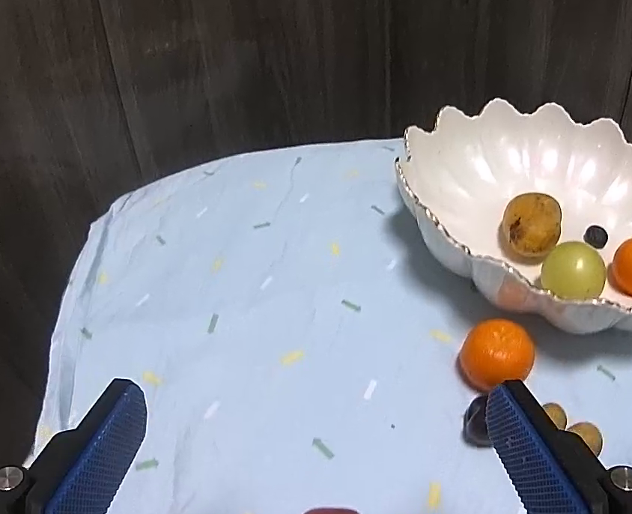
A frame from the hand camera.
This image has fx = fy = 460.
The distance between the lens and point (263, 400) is 26.6 cm.
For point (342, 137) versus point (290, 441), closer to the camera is point (290, 441).
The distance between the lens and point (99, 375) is 27.7 cm.
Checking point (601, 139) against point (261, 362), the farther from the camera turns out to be point (601, 139).
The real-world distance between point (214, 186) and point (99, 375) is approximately 23.2 cm.
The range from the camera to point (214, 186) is 44.9 cm.
